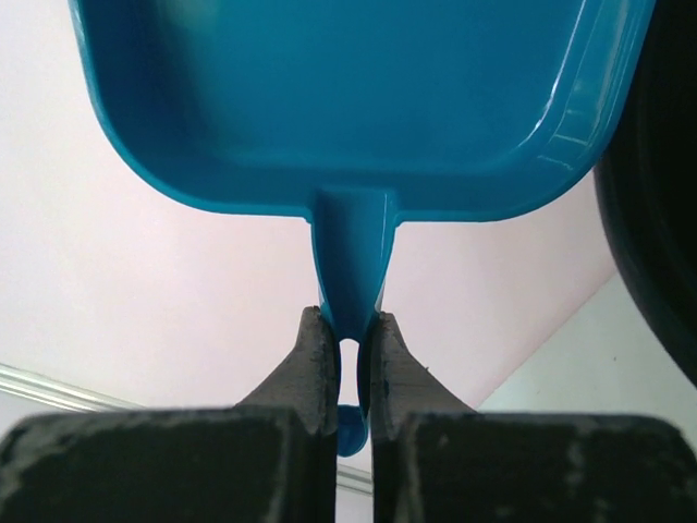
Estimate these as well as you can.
distance camera to the dustpan at (339,98) (inches) ... 4.8
the spot at pixel (12,73) distance from viewpoint (inches) ... 17.2
camera depth of the spot at pixel (64,332) (inches) ... 26.9
the spot at pixel (466,169) camera depth (inches) ... 5.0
the spot at pixel (394,168) depth (from camera) (inches) ... 5.1
the spot at pixel (558,356) depth value (inches) ... 20.9
camera depth of the spot at pixel (466,271) (inches) ... 20.5
